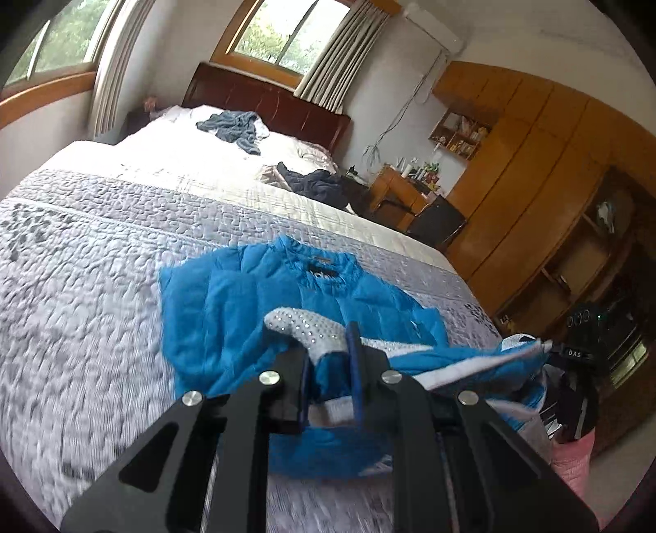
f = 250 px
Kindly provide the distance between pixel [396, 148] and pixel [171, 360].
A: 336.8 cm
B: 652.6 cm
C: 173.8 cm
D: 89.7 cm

A: 336.8 cm

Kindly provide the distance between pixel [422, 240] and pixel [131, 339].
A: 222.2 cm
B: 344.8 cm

A: 222.2 cm

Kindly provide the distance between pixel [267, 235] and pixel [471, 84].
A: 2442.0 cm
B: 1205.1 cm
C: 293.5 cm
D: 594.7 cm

C: 293.5 cm

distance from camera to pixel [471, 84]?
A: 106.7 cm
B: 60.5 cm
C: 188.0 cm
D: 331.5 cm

C: 188.0 cm

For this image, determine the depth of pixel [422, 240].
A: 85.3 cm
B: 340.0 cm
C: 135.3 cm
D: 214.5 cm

D: 214.5 cm

